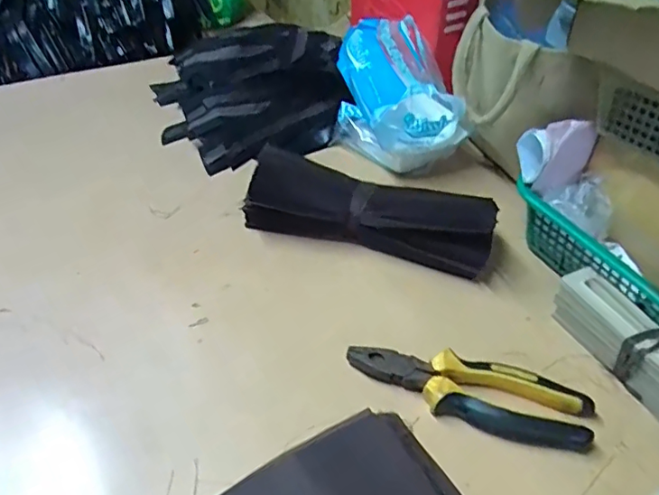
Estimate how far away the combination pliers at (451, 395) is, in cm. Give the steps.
Edges: (346, 353), (586, 451)
Real size across the line of sight ≈ 21.7 cm
Apparent size = √((586 − 346)² + (451 − 353)²) = 259 px
Focal length ≈ 550 px
Depth = focal length × real size ÷ apparent size = 550 × 21.7 ÷ 259 = 46.1 cm
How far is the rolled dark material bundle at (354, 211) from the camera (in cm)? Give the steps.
Edges: (248, 184), (492, 243)
Real size across the line of sight ≈ 26.6 cm
Apparent size = √((492 − 248)² + (243 − 184)²) = 251 px
Depth = focal length × real size ÷ apparent size = 550 × 26.6 ÷ 251 = 58.3 cm
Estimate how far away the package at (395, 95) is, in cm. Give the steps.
Edges: (407, 15), (406, 173)
Real size across the line of sight ≈ 20.8 cm
Apparent size = √((407 − 406)² + (173 − 15)²) = 158 px
Depth = focal length × real size ÷ apparent size = 550 × 20.8 ÷ 158 = 72.4 cm
